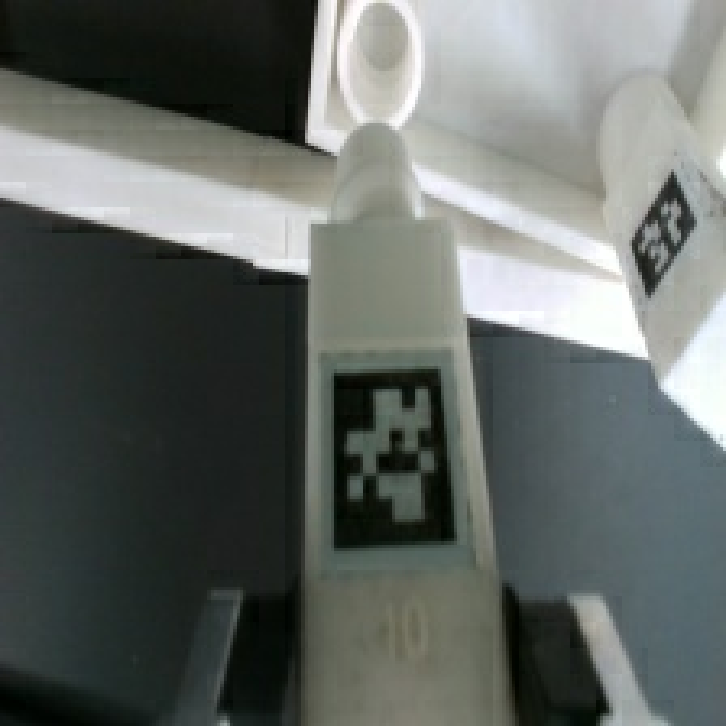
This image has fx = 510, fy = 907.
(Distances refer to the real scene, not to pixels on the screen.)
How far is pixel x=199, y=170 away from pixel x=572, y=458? 22.4 centimetres
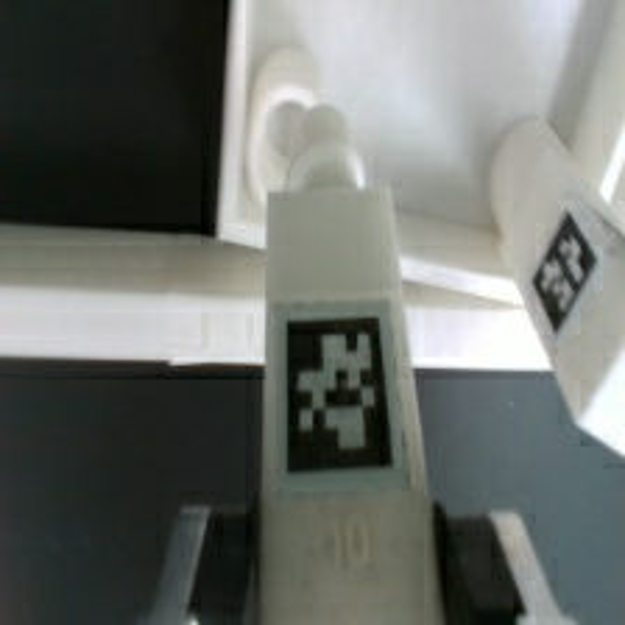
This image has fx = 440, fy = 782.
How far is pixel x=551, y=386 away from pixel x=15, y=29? 29.4 centimetres
